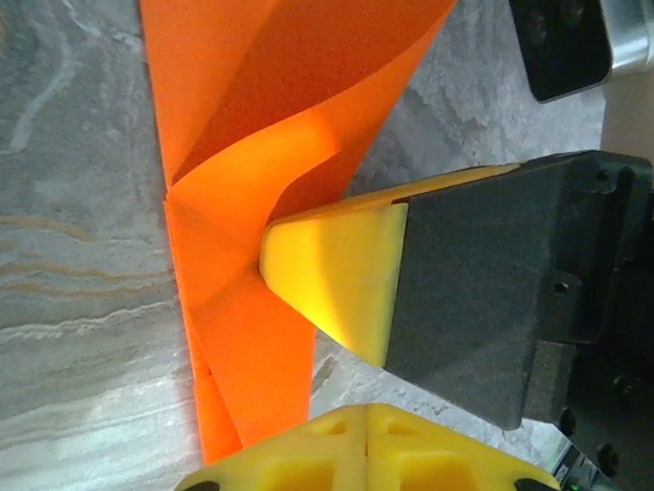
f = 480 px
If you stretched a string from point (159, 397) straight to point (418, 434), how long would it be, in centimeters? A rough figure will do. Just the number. 6
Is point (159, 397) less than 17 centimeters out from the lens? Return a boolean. True
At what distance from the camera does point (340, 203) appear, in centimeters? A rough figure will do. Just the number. 12
